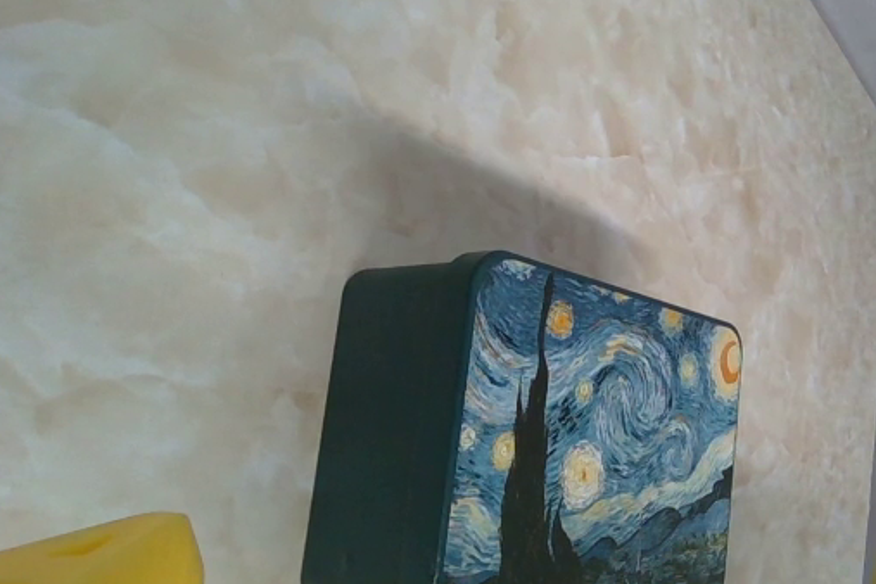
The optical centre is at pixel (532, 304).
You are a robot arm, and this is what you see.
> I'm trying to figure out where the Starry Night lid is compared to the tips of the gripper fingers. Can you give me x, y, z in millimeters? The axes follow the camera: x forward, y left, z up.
(142, -18, -43)
